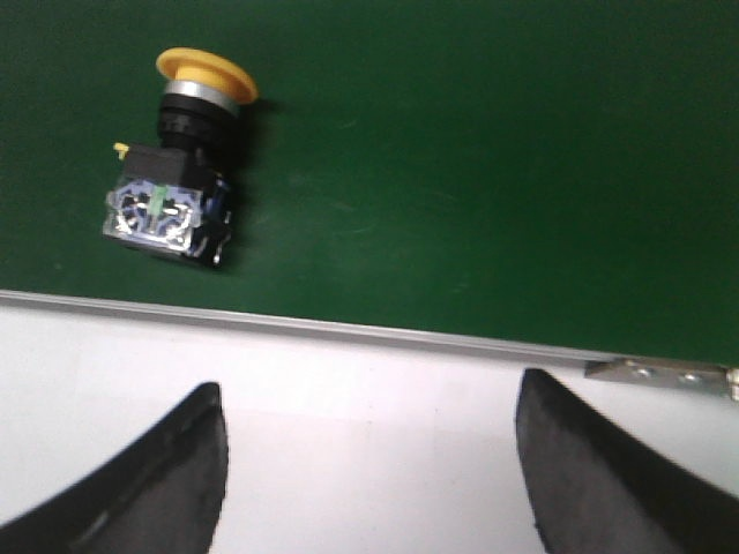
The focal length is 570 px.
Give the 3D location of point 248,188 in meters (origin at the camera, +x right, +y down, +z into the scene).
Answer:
(-0.049, -0.031, 0.237)

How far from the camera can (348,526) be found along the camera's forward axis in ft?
0.869

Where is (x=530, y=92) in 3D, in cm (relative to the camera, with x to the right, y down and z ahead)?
(6.7, -6.9, 23.2)

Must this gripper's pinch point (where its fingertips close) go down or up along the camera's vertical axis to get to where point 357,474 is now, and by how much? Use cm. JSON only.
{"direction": "down", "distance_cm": 6.8}

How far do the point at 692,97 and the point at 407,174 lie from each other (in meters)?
0.114

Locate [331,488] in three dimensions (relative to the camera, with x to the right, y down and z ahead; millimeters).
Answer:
(-16, 106, 270)

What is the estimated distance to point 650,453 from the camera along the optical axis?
0.269ft

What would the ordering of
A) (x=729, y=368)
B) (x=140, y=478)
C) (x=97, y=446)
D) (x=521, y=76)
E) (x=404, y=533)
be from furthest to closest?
(x=97, y=446) → (x=404, y=533) → (x=521, y=76) → (x=729, y=368) → (x=140, y=478)

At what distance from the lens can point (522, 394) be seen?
4.32 inches

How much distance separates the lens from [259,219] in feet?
0.764

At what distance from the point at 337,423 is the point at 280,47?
0.578ft

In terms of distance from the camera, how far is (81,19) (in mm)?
270

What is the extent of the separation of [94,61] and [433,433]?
233mm

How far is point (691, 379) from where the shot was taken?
0.206m

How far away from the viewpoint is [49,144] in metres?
0.254

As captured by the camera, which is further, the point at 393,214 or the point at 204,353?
the point at 204,353

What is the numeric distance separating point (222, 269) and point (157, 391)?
0.332 feet

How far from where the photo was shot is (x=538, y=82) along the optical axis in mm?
232

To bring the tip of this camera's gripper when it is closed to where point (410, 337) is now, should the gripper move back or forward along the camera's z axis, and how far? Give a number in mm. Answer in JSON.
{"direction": "forward", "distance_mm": 111}

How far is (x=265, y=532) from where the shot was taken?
268 mm

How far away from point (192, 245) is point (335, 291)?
56mm

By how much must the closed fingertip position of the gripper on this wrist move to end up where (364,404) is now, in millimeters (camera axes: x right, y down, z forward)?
(-4, 37, 162)

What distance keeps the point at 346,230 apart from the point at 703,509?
0.565ft

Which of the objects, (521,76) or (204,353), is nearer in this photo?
(521,76)

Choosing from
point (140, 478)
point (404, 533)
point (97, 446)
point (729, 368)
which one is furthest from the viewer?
point (97, 446)

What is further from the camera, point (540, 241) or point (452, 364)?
point (452, 364)

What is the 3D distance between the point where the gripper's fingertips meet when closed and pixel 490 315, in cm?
10.5
